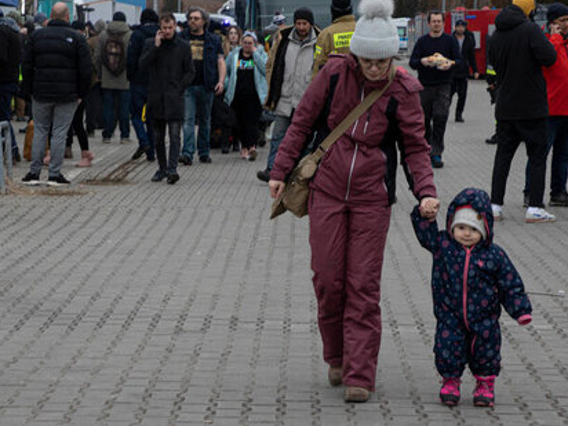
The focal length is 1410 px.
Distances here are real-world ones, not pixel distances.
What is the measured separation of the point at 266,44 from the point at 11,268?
570 inches

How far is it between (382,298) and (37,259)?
2791mm

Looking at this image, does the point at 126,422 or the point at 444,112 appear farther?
the point at 444,112

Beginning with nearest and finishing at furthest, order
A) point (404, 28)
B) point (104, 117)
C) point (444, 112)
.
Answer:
point (444, 112), point (104, 117), point (404, 28)

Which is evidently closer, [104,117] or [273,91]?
[273,91]

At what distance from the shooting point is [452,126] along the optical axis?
26580 mm

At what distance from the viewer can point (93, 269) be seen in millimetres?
9894

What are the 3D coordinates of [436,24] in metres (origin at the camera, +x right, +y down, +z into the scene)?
(1.97, -2.44, 18.26)

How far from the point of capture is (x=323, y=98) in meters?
6.47

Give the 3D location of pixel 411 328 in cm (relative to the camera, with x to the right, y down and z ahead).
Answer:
(72, 66, 802)

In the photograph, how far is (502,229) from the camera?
39.9 feet

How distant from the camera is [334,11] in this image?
12407 mm

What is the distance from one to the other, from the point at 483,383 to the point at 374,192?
38.3 inches

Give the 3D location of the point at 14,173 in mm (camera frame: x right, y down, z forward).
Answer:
(-3225, -478, 16715)

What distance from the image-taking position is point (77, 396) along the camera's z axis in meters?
6.35

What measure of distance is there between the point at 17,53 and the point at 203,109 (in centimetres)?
299

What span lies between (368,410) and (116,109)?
14.9 meters

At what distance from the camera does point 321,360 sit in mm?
7205

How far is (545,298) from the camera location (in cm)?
894

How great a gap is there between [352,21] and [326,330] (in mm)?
5837

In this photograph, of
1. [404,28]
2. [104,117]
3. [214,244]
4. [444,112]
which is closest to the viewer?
[214,244]

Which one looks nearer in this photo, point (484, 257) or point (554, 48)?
point (484, 257)

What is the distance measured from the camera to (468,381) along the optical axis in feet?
22.3
